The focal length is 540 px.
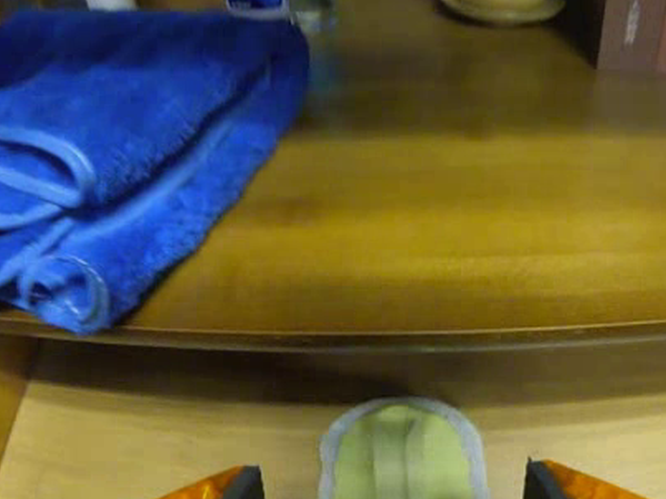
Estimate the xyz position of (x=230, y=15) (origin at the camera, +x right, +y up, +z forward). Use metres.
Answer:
(-0.048, 0.119, 0.218)

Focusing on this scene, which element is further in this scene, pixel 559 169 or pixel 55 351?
pixel 55 351

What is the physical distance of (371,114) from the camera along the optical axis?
0.247m

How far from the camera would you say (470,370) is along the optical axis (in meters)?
0.261

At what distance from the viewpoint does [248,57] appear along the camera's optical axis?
0.211m

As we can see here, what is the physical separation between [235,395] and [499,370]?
0.138 metres

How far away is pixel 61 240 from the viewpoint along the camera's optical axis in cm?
17.0

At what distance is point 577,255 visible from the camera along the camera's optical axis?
0.164 m

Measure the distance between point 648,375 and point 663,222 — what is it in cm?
12.0

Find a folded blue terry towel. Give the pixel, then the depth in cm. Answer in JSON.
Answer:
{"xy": [78, 154], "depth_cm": 15.7}

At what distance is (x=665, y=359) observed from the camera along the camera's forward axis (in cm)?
24.4

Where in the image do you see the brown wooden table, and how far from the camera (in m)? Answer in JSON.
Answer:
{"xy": [514, 204], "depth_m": 0.187}

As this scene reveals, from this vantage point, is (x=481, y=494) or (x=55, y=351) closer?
(x=481, y=494)

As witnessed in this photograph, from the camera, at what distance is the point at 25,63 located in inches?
8.20

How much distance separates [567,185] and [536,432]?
135mm

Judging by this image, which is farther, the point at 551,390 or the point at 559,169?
the point at 551,390

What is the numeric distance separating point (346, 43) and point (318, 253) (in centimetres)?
20.2

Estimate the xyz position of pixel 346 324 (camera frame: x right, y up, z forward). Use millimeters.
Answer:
(4, -25, 157)

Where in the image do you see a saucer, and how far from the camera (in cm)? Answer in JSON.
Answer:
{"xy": [501, 15], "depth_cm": 30.2}

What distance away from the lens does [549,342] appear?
0.480ft

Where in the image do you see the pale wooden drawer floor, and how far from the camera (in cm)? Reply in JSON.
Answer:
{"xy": [646, 435], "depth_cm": 21.6}
